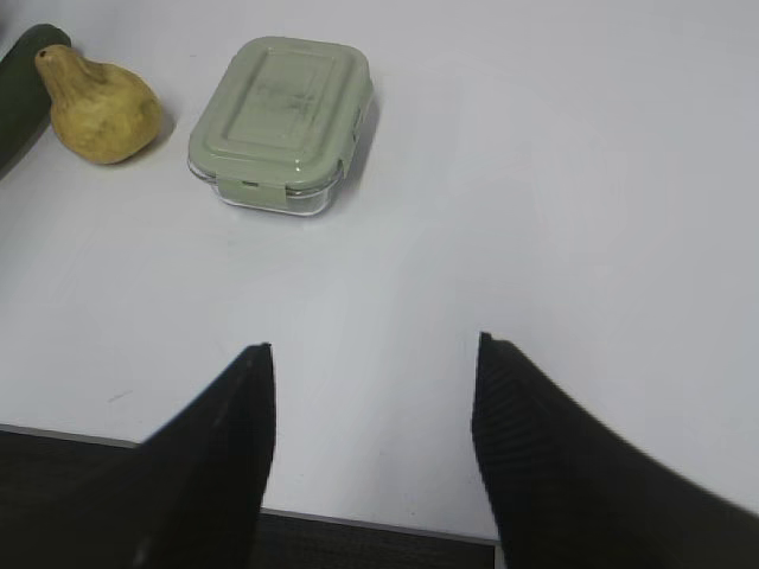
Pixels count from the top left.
> Gripper's trailing side when heading for the pear, camera view: left or right?
right
> Shifting the gripper to the camera's left: is that moving closer to the pear?
yes
